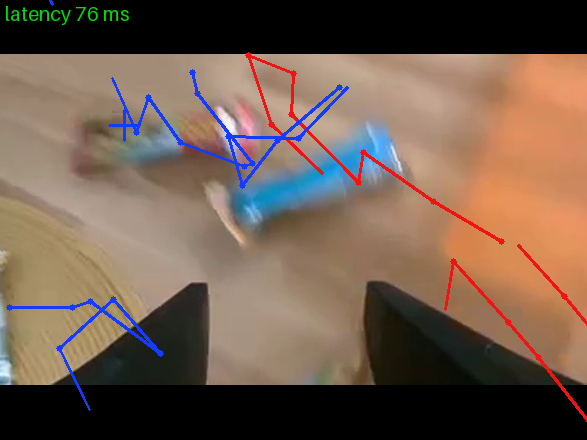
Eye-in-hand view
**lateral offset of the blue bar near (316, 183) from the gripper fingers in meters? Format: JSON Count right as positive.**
{"right_m": 0.036}

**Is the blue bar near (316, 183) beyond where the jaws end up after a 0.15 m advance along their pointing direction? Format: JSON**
{"value": true}

